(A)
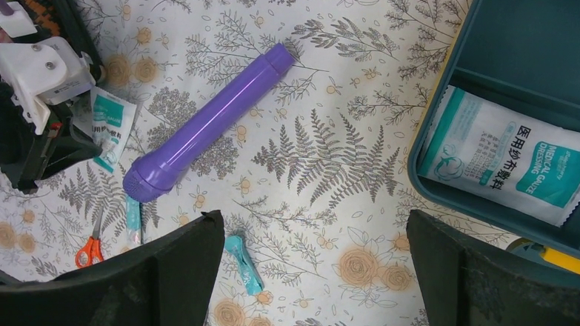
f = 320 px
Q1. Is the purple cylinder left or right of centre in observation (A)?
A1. left

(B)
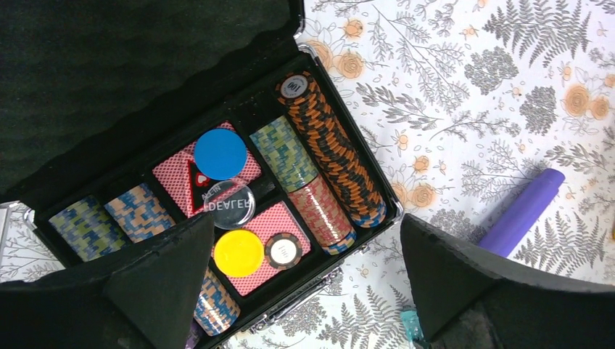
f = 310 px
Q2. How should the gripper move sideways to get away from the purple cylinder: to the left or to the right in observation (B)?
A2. left

